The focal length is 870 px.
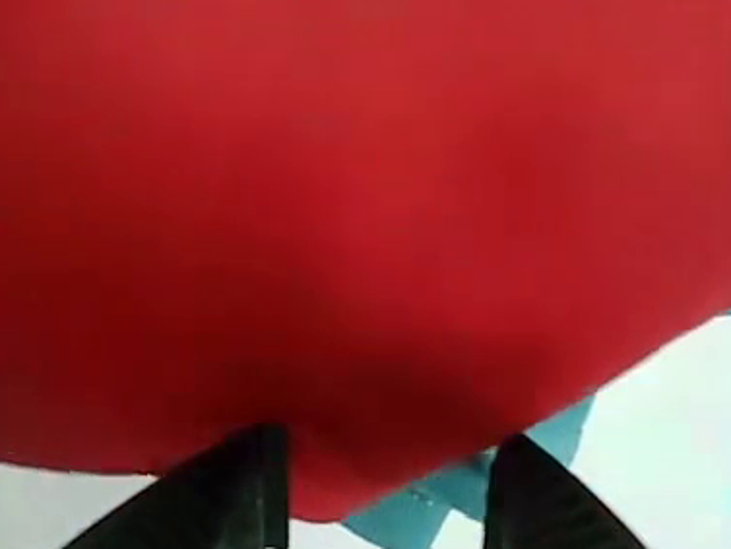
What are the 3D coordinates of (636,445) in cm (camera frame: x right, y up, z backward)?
(6.4, -4.0, -20.6)

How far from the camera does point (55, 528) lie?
199 mm

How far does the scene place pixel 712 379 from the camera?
0.202 metres

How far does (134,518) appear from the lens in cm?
10.8

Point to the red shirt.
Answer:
(318, 154)

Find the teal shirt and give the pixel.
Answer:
(427, 516)

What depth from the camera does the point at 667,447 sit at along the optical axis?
0.676 feet

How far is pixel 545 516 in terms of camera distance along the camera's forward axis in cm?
11.0

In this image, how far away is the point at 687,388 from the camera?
0.202m

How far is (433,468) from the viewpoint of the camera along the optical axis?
15.1 centimetres

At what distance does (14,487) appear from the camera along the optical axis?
0.195 metres

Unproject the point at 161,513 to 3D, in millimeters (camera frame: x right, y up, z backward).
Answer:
(-26, -31, -110)
